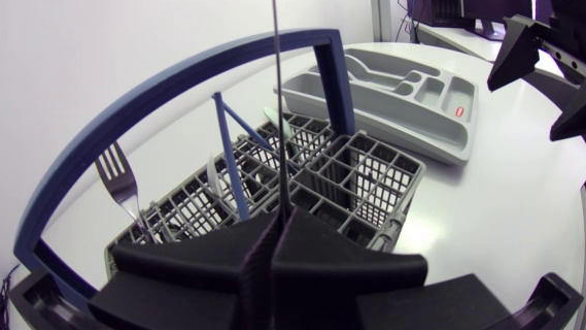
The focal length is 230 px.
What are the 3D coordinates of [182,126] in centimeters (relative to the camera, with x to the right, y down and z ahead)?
(-26.7, -9.1, 51.5)

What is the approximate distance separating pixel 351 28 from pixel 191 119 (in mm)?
871

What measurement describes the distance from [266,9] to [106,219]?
0.717 m

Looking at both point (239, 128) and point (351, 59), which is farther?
point (351, 59)

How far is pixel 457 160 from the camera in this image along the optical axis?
24.9 centimetres

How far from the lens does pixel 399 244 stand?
0.224m

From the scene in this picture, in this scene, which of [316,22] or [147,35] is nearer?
[147,35]

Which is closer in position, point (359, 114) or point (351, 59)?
point (359, 114)

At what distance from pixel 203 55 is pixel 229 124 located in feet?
1.334

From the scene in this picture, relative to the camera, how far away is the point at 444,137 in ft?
1.043

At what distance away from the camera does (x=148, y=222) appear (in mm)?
148

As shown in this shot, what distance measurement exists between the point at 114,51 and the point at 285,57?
22.09 inches

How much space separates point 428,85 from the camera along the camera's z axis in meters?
0.399

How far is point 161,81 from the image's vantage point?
0.069 metres

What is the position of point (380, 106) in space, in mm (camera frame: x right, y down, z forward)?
(154, -101, 380)

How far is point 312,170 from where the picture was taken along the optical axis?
15.0 cm

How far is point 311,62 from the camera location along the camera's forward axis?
666 millimetres

